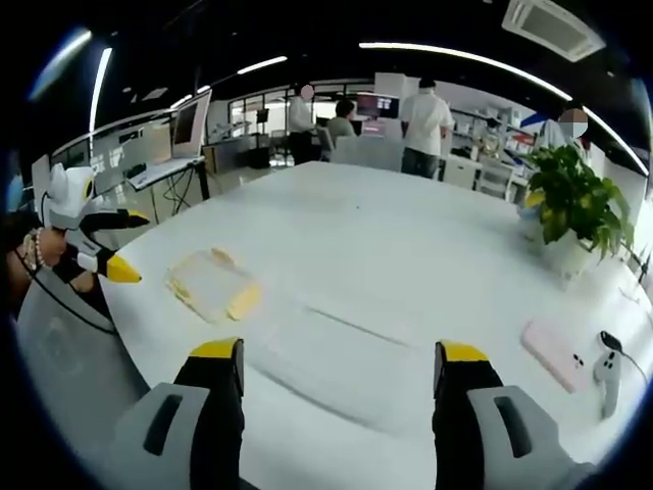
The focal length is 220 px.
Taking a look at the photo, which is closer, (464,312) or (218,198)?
(464,312)

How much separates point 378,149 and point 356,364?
1.398 meters

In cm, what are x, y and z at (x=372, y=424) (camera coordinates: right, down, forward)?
(3.6, 16.4, 15.1)

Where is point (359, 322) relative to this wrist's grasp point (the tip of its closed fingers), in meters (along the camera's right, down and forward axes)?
(0.020, 0.037, 0.133)

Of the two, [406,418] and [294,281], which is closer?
[406,418]

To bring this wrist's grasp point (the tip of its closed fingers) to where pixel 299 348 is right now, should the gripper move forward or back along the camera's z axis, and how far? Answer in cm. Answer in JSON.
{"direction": "forward", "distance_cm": 9.7}

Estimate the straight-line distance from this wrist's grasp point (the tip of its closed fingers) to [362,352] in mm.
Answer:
115

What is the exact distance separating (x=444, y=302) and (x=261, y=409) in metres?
0.278

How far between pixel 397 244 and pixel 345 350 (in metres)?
0.260

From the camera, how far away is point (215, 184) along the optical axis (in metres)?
3.500

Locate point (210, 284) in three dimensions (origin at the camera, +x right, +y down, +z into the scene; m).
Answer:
(-0.198, 0.057, 0.303)

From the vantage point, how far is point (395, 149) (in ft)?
4.295

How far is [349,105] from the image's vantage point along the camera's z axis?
229.7cm

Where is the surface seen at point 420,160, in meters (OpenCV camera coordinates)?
(0.971, -0.993, 2.170)

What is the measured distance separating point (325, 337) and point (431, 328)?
0.447ft

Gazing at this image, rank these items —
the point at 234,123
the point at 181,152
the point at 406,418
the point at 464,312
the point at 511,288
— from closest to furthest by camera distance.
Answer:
the point at 406,418 → the point at 464,312 → the point at 511,288 → the point at 181,152 → the point at 234,123

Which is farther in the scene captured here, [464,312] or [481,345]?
[464,312]

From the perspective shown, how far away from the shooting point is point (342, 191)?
2.315ft

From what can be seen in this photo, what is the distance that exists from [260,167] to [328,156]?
2.685m

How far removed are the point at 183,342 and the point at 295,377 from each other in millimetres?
154

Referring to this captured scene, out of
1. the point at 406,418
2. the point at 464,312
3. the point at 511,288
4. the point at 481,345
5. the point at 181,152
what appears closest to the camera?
the point at 406,418

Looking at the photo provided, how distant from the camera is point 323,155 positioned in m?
2.549

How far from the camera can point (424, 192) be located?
0.764 m

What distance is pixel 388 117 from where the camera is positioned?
2925 mm

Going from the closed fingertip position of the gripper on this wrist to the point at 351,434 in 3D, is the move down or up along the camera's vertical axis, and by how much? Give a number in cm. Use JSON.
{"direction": "down", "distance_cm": 11.4}

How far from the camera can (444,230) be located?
1.620ft

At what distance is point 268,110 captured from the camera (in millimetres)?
4062
